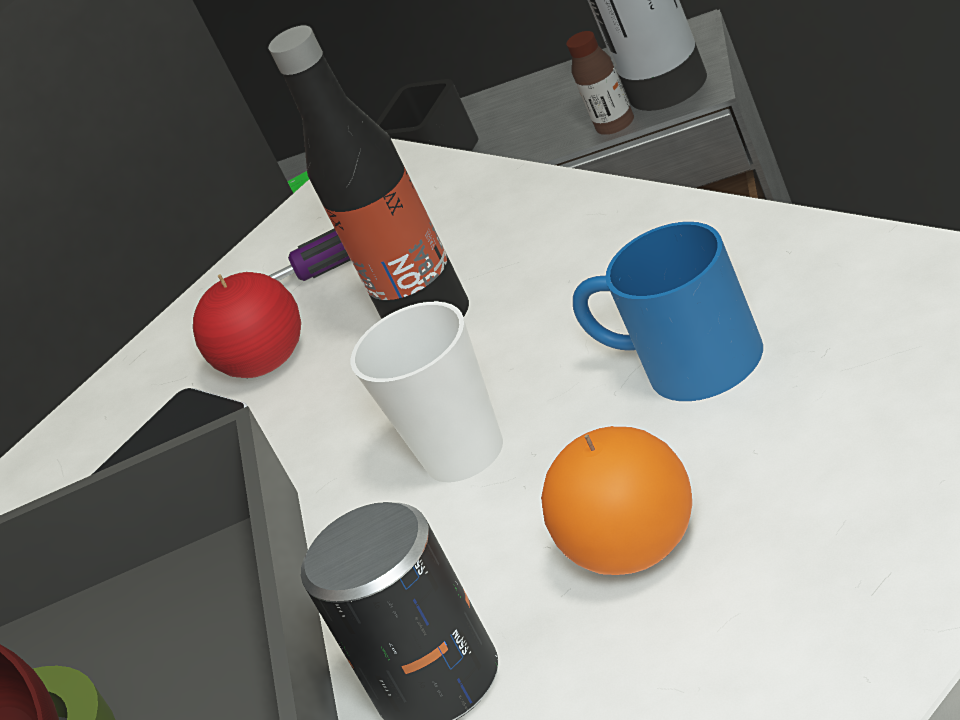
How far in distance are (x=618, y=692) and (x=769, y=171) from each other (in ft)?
4.437

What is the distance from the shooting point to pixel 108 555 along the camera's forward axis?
144.7 cm

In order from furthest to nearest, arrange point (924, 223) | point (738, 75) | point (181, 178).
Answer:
point (924, 223)
point (738, 75)
point (181, 178)

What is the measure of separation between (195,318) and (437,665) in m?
0.439

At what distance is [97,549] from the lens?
1443 millimetres

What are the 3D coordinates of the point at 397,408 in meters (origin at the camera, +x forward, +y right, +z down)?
(1.361, -0.050, 0.029)

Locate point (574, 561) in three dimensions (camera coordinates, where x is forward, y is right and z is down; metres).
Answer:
(1.255, 0.053, 0.112)

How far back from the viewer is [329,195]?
1.474 meters

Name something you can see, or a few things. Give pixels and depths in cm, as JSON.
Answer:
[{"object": "bottle", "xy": [365, 186], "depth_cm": 146.5}, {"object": "screwdriver", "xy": [315, 257], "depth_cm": 164.5}]

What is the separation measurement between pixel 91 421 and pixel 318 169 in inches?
11.35

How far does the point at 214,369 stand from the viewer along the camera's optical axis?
1.614 m

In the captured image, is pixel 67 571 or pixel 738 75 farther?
pixel 738 75

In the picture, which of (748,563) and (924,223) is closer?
(748,563)

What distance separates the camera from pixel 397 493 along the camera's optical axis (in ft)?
4.642

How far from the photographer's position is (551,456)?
1384 millimetres

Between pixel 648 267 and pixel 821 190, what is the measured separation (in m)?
1.569

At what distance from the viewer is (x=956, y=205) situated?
109.45 inches

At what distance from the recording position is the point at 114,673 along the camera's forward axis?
1377 mm
